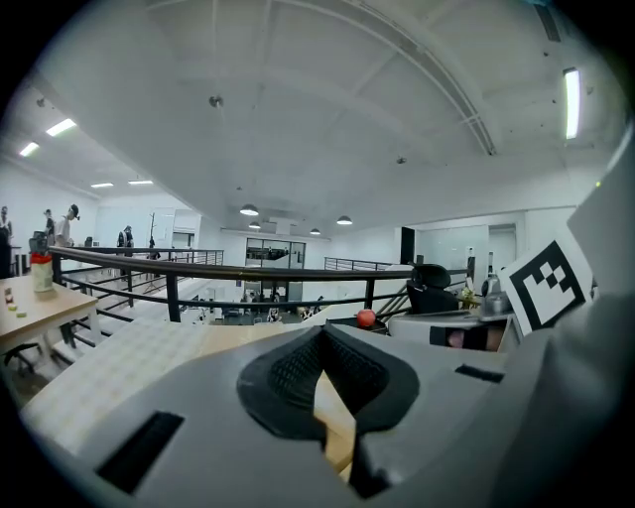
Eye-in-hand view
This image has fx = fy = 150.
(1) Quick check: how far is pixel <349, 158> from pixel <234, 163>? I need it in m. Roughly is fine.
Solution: About 2.9 m, straight-line.
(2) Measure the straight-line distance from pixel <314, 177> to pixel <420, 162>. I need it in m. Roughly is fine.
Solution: About 2.9 m apart.
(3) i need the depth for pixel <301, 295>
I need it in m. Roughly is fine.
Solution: 8.5 m.
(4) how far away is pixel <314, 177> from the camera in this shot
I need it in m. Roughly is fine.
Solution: The depth is 4.1 m.
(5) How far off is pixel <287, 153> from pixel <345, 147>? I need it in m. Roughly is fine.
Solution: My estimate is 1.4 m.
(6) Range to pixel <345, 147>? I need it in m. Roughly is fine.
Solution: About 2.9 m.
